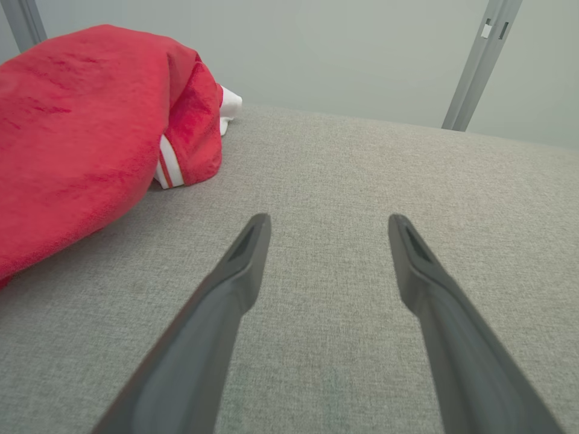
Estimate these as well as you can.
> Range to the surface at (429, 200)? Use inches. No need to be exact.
10 in.
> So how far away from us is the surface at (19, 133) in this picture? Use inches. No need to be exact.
7 in.
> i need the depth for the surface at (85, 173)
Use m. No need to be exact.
0.18 m.
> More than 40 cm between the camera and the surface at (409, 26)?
Yes.
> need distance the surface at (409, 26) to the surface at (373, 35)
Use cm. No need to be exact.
8 cm.
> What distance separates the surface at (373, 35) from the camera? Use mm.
613 mm.
